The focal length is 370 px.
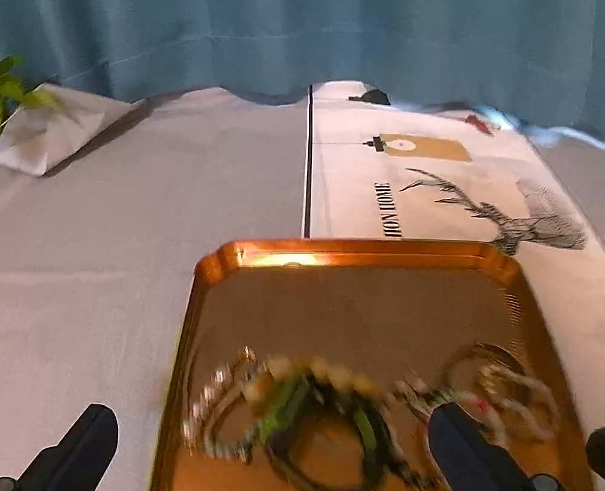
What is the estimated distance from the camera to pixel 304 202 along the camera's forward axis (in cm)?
35.3

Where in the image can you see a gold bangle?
(481, 365)

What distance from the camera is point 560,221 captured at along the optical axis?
13.11 inches

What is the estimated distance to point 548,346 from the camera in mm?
211

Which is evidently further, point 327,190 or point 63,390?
point 327,190

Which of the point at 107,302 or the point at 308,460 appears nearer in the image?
the point at 308,460

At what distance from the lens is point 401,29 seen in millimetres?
435

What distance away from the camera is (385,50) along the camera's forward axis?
1.563 ft

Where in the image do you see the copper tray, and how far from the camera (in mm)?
(361, 251), 288 mm

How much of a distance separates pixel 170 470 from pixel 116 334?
117 millimetres

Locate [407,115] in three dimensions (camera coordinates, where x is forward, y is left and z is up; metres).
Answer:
(0.513, -0.156, 0.194)

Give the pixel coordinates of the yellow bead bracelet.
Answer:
(324, 369)

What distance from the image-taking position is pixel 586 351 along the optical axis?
217mm

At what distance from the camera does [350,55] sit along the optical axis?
1.702ft

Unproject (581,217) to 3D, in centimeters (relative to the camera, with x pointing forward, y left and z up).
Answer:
(34.1, -32.2, 4.6)

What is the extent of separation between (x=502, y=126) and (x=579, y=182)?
15.8cm

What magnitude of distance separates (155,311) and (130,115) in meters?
0.456

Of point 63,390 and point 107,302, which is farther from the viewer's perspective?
point 107,302

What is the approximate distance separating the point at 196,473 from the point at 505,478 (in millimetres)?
168

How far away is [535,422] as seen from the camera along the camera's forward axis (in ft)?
0.597
